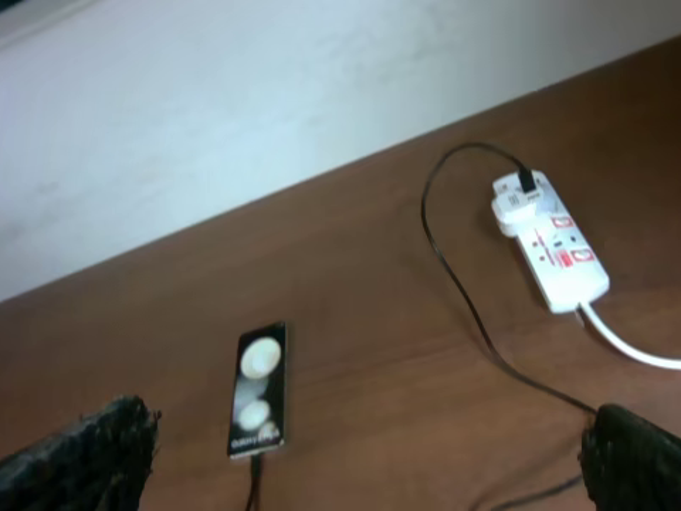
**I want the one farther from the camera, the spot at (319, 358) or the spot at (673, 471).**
the spot at (319, 358)

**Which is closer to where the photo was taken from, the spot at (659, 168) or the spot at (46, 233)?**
the spot at (659, 168)

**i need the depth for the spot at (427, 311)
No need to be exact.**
539 millimetres

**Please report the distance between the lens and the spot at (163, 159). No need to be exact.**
771 millimetres

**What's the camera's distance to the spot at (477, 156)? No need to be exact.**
681 millimetres

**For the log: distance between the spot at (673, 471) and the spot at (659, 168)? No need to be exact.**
598 millimetres

